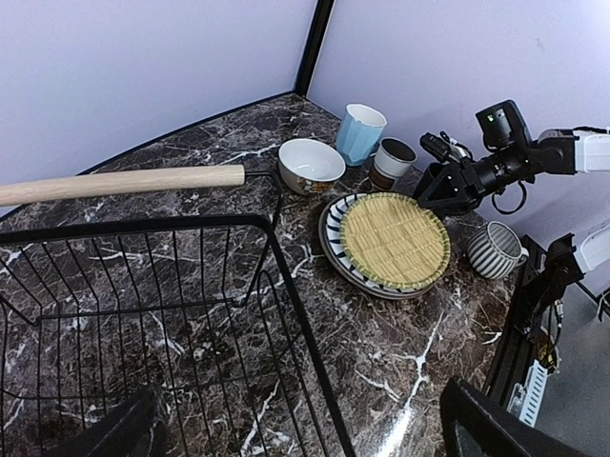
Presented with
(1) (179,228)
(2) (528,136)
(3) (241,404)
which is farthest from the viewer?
(2) (528,136)

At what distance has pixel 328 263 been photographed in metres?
0.480

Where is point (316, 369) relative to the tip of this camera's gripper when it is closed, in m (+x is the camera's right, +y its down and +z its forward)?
(0.012, 0.049, 0.133)

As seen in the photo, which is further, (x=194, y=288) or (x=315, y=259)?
(x=315, y=259)

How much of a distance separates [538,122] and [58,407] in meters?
0.925

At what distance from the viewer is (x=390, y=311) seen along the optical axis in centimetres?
44.8

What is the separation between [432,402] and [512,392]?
15.9 centimetres

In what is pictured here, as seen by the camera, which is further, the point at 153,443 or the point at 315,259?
the point at 315,259

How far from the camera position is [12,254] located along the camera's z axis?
351 mm

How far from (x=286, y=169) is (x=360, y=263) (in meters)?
0.185

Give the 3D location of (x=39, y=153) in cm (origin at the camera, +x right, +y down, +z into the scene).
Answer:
(-42.1, -12.4, 40.9)

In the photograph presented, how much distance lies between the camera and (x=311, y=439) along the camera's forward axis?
31.1 cm

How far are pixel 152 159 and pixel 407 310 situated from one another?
1.630 ft

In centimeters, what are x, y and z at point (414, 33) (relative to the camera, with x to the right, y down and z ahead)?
(26.7, -44.7, 62.2)

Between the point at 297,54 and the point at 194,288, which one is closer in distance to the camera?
the point at 194,288

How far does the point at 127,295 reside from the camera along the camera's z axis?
372 mm

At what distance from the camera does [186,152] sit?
1.880 feet

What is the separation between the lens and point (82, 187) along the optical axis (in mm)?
220

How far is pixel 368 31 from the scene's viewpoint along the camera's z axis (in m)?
0.688

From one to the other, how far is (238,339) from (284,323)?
60 millimetres

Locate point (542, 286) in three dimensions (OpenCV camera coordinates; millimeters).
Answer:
(438, 101, 463)

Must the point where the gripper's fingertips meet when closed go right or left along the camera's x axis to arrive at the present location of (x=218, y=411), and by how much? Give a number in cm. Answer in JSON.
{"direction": "left", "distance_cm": 8.8}

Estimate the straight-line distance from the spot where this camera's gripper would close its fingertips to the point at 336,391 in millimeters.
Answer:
301

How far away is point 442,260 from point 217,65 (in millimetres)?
570

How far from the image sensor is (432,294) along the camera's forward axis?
48.4 cm

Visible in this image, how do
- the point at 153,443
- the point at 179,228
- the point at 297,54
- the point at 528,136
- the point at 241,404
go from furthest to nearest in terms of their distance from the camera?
the point at 297,54
the point at 528,136
the point at 241,404
the point at 179,228
the point at 153,443

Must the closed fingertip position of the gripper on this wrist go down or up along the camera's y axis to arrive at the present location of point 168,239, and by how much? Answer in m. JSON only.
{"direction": "up", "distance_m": 0.040}
